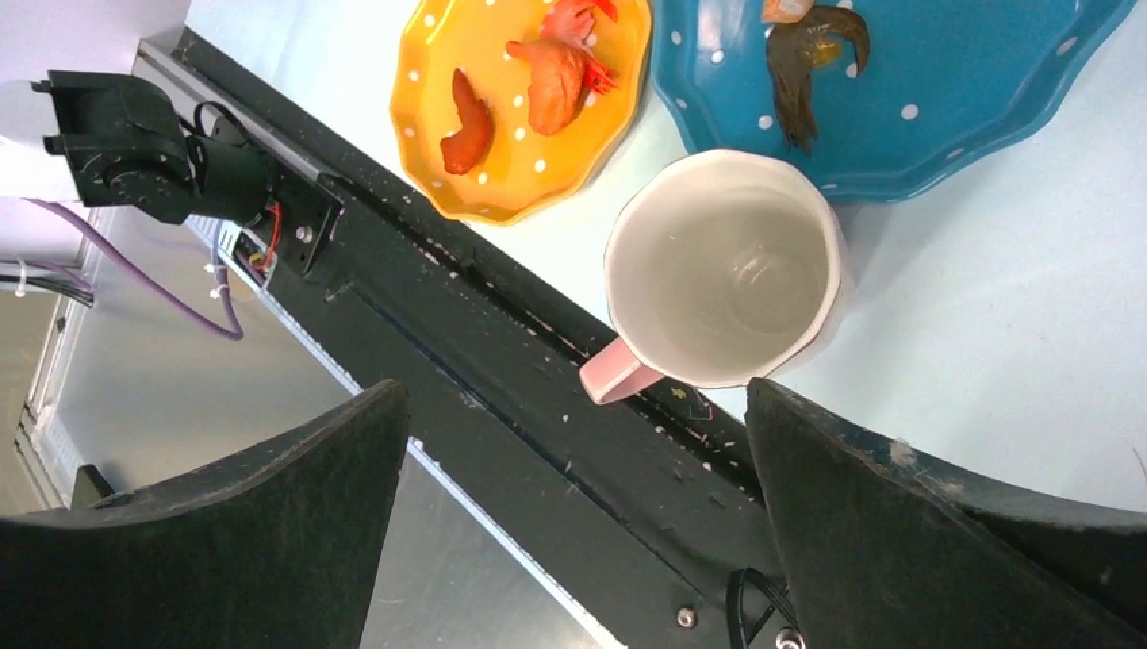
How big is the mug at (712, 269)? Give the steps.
Actual size ≈ 8.2 cm
Opposite edges: (605, 284), (842, 252)
Size in the image = √((842 − 605)² + (284 − 252)²) = 239 px
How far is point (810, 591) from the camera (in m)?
0.11
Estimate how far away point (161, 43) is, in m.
0.64
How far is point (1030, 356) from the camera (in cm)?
24.4
